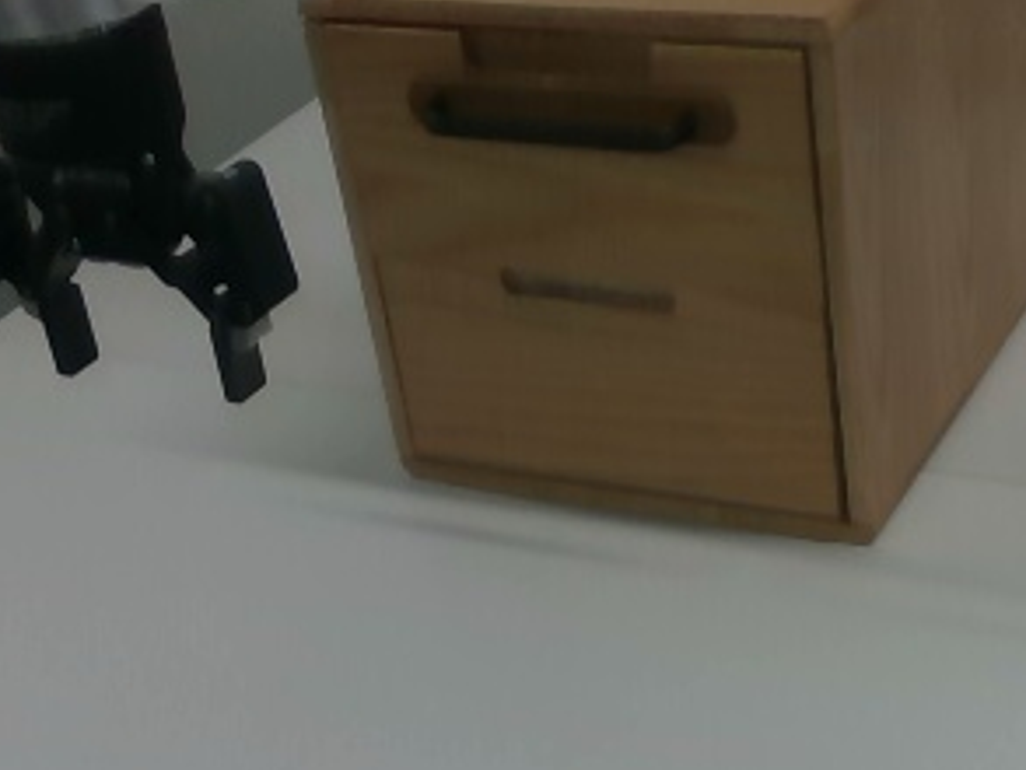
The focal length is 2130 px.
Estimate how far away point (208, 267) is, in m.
0.890
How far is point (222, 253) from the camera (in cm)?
85.7
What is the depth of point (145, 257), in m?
0.871
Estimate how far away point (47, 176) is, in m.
0.880
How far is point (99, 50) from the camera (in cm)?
82.1
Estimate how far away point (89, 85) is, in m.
0.824
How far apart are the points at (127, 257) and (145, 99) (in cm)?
7.4
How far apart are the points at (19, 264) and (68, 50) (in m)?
0.131
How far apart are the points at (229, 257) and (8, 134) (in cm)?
9.8
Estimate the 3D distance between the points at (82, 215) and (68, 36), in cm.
8.7
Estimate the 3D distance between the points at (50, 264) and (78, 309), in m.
0.046
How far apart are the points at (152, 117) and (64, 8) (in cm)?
5.9
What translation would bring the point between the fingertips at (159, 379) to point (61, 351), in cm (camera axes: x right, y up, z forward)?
-4.4, 1.3, 0.4
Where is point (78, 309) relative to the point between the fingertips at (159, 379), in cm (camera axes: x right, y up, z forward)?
-3.8, 3.2, 1.0
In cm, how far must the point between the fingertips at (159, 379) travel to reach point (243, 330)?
6.6
